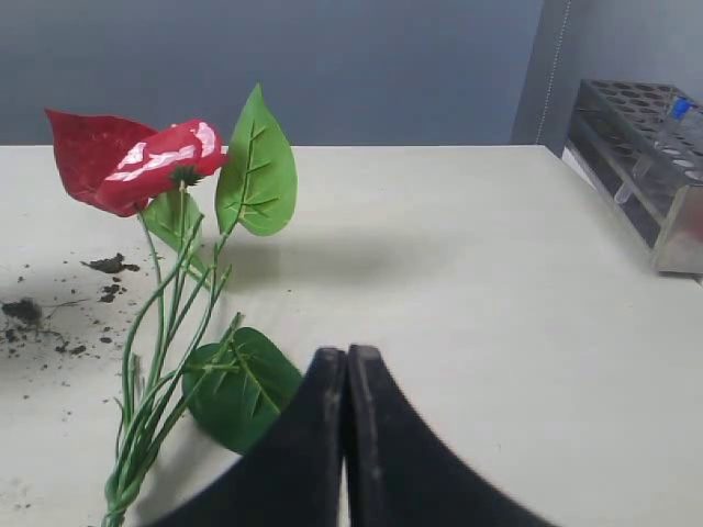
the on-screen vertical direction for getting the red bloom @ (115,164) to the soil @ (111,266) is down
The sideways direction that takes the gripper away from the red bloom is right.
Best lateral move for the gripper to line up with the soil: left.
